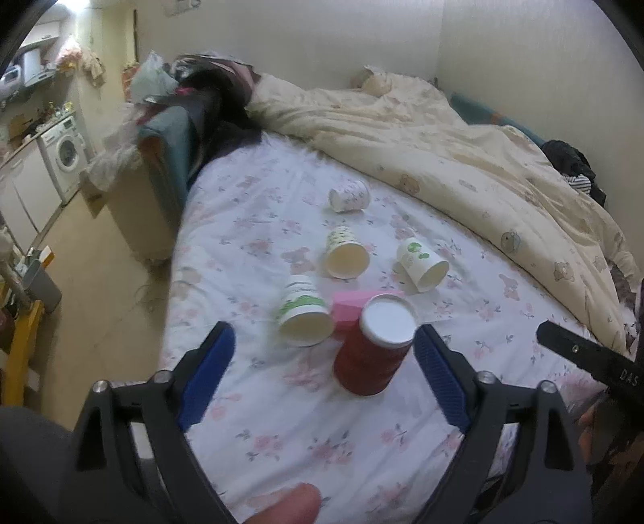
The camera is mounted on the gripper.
Q: How far from the camera would you say point (504, 180) is? Give it in cm. Leave out the unit.
A: 57.2
Q: How far from the camera would you say point (405, 110) is? Give it in cm. Leave out the unit.
A: 98.7
Q: How far from the camera would you say point (266, 260) is? Give it in cm. Leave out the unit.
A: 41.7
Q: How far from the camera would you say point (350, 98) is? Give it in cm. Leave out the unit.
A: 107.6
Q: How far from the camera would you say point (451, 429) is? Give it in cm. Leave out the unit.
A: 23.1
Q: How far from the camera would you say point (426, 430) is? Give it in cm. Leave out the unit.
A: 23.6
Q: Estimate how far from the lens point (201, 403) is. Give it in cm. Leave out the unit.
A: 7.1
Q: how far is it point (451, 429) to point (504, 180)
Give it in cm. Leave out the unit.
A: 68.2
